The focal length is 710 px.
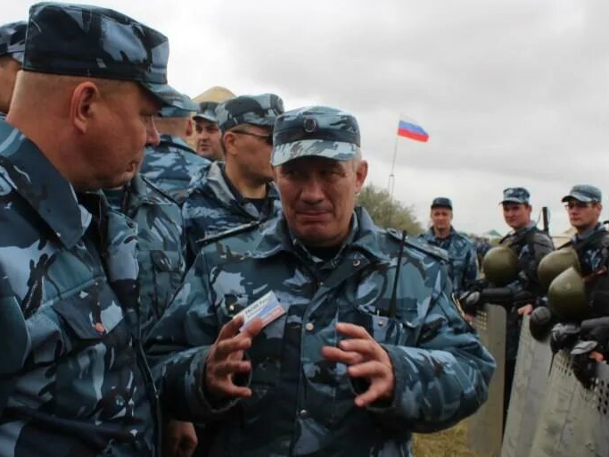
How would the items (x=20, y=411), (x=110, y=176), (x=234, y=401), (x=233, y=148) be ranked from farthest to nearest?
(x=233, y=148) > (x=234, y=401) > (x=110, y=176) > (x=20, y=411)

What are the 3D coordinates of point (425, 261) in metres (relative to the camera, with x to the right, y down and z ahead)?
(0.38, 0.10, 2.23)

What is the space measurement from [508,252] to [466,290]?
1.57 m

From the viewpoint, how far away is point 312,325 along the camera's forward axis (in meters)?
2.06

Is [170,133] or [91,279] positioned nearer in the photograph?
[91,279]

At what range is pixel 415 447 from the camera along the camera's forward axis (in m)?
7.04

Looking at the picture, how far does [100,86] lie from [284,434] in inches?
42.4

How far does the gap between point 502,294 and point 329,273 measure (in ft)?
18.4

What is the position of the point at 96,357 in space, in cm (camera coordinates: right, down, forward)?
(-42, 26, 144)

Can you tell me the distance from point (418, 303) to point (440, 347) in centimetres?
15

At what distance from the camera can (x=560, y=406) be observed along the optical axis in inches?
168

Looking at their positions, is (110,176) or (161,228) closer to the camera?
(110,176)

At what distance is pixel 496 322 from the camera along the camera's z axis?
680 cm

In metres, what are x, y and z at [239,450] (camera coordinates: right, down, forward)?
(-0.19, 0.63, 2.01)

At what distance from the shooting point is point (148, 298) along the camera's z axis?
2197 millimetres

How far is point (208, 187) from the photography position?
3.67 meters

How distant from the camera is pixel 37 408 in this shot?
1.33 meters

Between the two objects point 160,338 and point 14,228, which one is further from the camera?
point 160,338

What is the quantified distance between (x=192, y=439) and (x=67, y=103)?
1065 millimetres

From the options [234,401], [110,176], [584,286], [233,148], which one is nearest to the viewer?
[110,176]

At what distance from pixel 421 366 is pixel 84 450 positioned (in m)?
0.92

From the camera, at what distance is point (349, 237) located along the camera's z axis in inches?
87.2

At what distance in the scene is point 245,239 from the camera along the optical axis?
2273 mm
